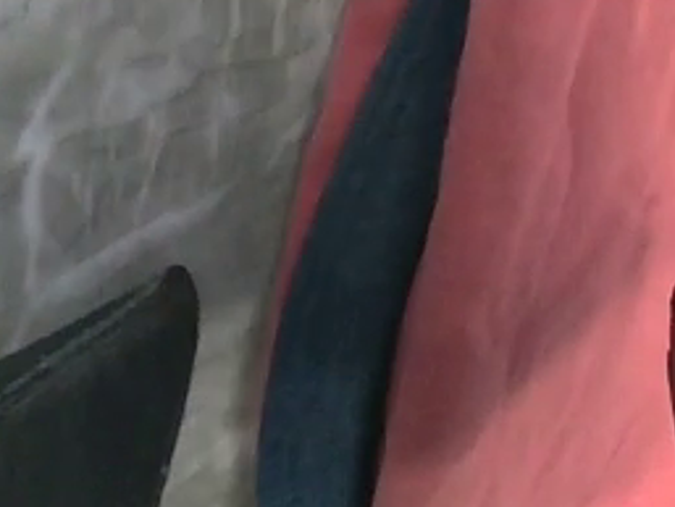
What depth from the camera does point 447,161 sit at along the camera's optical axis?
15.1cm

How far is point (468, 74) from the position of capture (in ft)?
0.47

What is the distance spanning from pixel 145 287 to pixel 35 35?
0.04 metres

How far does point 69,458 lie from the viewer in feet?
0.37

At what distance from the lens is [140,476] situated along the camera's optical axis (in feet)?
0.44

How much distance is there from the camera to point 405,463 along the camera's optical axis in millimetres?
174

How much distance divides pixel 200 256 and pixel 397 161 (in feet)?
0.11

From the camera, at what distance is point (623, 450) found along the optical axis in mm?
203

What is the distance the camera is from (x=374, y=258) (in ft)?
0.53

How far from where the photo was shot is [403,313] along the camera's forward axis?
0.545ft

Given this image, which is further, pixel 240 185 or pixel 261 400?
pixel 261 400

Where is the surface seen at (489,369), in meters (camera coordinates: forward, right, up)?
(0.171, 0.026, -0.019)

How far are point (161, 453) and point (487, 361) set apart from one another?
56mm

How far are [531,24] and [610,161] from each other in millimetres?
33

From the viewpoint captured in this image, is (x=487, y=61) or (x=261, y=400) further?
(x=261, y=400)

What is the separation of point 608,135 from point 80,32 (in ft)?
0.27

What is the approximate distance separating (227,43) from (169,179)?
2.1cm

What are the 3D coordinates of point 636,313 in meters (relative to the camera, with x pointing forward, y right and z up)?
(0.186, 0.055, -0.011)

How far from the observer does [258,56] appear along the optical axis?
14.4 cm

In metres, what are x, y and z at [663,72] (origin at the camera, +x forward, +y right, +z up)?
(0.162, 0.053, 0.030)
